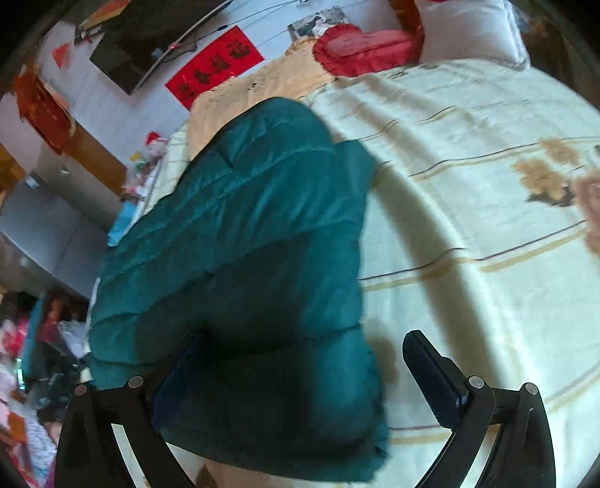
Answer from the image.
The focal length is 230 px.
### Can you see whether pixel (412,284) or pixel (470,355) is farther from the camera?
Pixel (412,284).

### please estimate depth for pixel (423,321)
About 4.7 inches.

### Give me the depth of pixel (416,409).
About 3.8 inches.

### Could you estimate how far pixel (302,211) is from the camera?
About 5.1 inches.

### Of pixel (489,179) and pixel (496,276), which lies nearer to the camera?
Pixel (496,276).

### What's the as-the-crow-flies distance from pixel (302,211) to pixel (423,321)?
About 3.8 inches.

